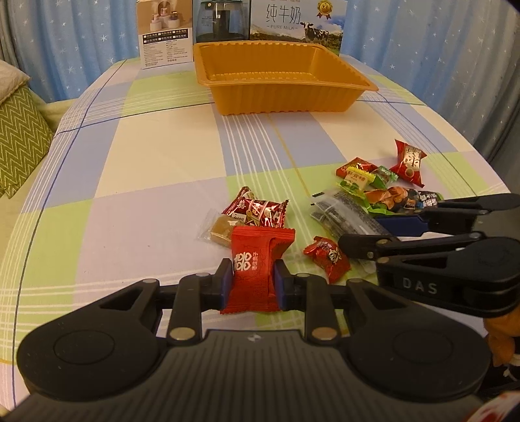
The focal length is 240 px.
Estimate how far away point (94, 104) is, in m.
0.36
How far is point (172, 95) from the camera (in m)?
0.37
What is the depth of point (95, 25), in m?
0.62
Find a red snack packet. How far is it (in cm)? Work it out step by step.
Position in the image: (325, 254)
Edge pixels: (318, 265), (338, 248)
Size in pixels = sqrt((338 - 318)**2 + (265 - 248)**2) = 26 px
Physical size ~ 2.1 cm
Depth = focal length * physical size / size in pixels = 240 * 2.1 / 26 = 19.4 cm
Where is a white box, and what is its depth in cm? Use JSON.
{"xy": [165, 24], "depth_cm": 42.2}
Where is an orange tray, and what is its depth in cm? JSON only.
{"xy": [304, 81], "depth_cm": 28.6}
